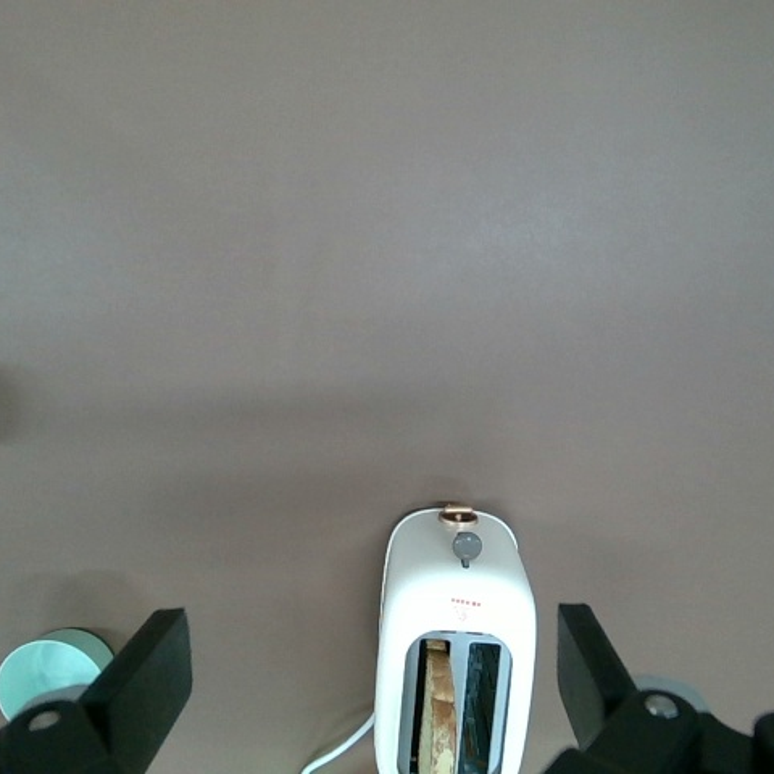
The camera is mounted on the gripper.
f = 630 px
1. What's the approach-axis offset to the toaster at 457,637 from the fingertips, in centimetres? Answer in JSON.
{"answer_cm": 33.0}
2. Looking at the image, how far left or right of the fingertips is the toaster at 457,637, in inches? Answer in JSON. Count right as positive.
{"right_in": 1.9}
